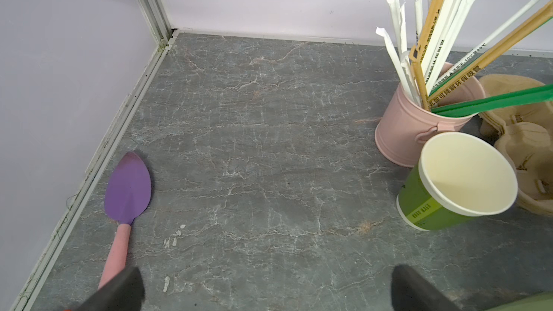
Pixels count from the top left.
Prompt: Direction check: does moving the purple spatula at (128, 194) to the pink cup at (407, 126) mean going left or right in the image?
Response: right

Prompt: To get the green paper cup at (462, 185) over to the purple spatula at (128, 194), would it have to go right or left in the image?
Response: left

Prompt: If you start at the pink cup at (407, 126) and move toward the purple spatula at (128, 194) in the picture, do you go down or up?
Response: down

